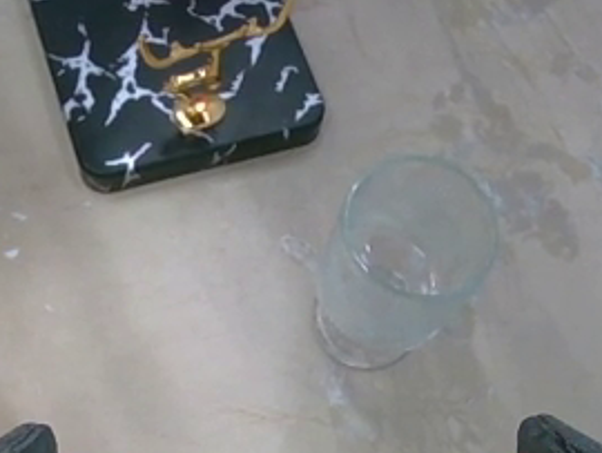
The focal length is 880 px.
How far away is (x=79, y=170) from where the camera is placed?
0.485m

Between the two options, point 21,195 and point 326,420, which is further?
point 21,195

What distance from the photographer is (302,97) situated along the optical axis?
0.504m

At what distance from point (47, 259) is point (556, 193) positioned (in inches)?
11.49

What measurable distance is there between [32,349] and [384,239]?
187mm

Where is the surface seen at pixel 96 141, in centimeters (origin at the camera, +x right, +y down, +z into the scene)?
(-10.9, -4.4, 47.3)

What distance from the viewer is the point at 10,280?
0.452 metres

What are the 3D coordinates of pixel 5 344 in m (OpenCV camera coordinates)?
(-0.150, 0.060, 0.437)

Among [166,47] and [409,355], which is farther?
[166,47]

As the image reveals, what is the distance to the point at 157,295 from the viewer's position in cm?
45.9

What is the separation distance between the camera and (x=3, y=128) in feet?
1.608

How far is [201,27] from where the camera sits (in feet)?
1.685

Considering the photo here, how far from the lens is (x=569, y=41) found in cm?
57.4

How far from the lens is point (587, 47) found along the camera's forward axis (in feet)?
1.882

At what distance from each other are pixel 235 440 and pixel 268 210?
13.0 centimetres

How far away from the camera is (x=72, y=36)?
1.638 ft

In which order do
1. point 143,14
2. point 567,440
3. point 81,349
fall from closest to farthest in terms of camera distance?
1. point 567,440
2. point 81,349
3. point 143,14

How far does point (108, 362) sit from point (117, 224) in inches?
3.06

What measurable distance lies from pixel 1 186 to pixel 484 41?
0.304 m

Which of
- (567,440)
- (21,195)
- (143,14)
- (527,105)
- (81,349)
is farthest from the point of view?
(527,105)

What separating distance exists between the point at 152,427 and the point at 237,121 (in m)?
0.173

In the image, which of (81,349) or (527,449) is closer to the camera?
(527,449)

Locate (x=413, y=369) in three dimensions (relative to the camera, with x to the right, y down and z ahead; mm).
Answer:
(59, 76, 461)
